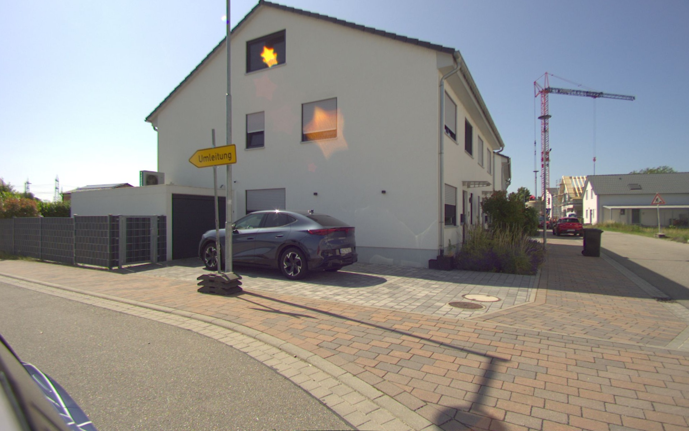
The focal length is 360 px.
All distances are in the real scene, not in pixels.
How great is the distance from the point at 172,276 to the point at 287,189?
518 centimetres

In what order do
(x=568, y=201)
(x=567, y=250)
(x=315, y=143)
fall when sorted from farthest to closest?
(x=568, y=201)
(x=567, y=250)
(x=315, y=143)

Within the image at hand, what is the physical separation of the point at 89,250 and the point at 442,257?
1017cm

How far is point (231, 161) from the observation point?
654cm

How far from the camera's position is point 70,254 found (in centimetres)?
1114

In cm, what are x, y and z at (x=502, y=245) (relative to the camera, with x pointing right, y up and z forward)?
(465, -86, 1018)

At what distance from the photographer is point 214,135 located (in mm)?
14504

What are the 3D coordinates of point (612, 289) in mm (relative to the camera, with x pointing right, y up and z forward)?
(5577, -1495, 7313)

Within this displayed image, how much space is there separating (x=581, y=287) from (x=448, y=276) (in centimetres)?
270

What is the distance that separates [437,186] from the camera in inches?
398

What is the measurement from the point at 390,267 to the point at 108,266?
25.6 feet

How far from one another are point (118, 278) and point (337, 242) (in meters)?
5.26

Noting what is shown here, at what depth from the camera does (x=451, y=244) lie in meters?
11.5

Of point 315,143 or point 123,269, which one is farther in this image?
point 315,143

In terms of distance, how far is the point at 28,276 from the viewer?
29.8ft

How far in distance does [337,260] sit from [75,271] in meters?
7.23

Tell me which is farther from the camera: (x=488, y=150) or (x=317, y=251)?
(x=488, y=150)

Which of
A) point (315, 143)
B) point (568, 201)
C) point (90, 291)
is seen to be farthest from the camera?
point (568, 201)

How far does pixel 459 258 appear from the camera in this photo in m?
10.5

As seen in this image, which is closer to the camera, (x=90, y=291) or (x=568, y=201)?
(x=90, y=291)

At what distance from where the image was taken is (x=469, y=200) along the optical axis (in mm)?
14512

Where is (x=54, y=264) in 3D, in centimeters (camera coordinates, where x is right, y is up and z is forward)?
(-888, -154, 1117)

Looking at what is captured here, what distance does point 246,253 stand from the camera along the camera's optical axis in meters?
8.80
